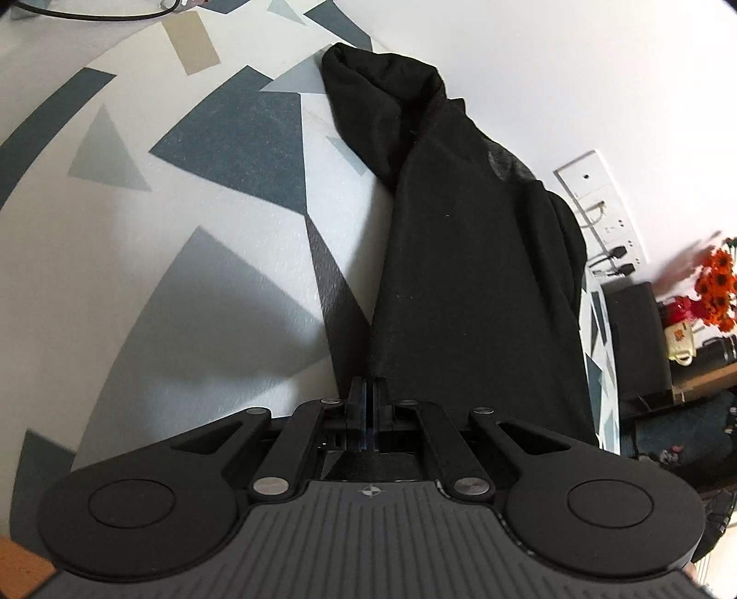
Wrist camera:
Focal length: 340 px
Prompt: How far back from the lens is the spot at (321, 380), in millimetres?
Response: Roughly 188 millimetres

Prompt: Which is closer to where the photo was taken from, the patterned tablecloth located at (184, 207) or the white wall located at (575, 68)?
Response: The patterned tablecloth

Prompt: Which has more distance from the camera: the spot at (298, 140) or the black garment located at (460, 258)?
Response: The black garment located at (460, 258)

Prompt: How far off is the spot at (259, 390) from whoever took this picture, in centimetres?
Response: Roughly 16 centimetres

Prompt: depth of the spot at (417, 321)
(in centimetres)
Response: Roughly 22 centimetres

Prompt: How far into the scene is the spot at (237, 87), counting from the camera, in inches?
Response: Roughly 8 inches

